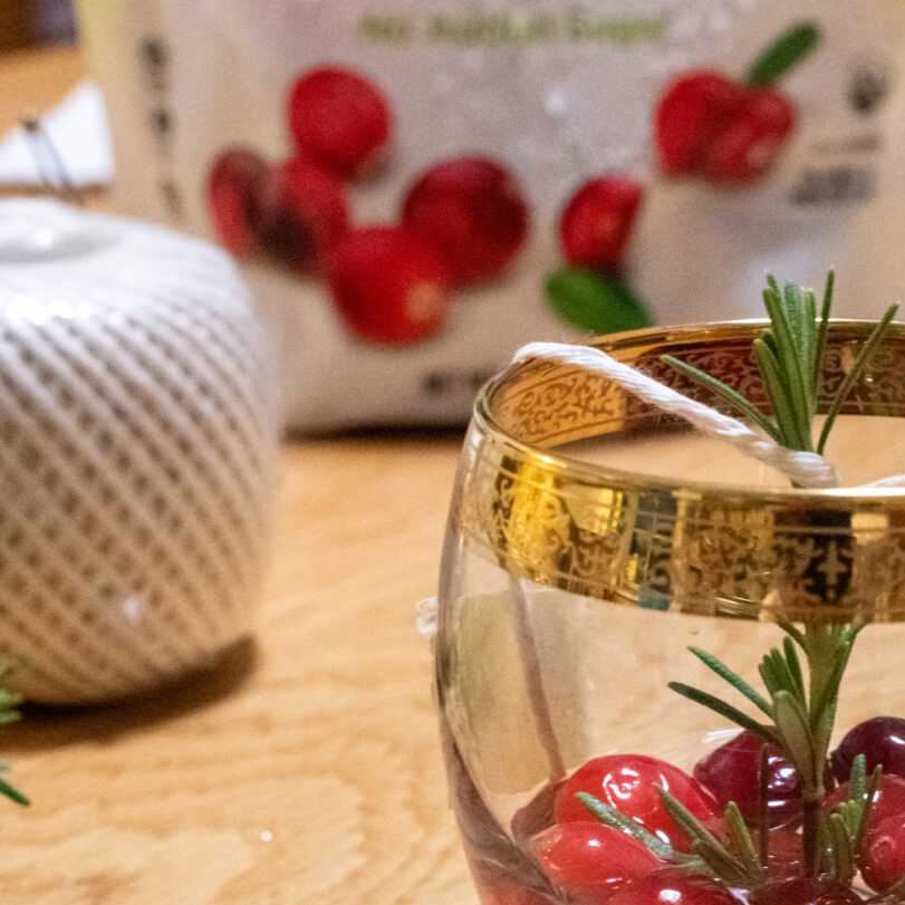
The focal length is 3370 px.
From the camera, how far is the rosemary sprig at (789,710)? Report lengths in centimetres.
Approximately 36.1 cm.

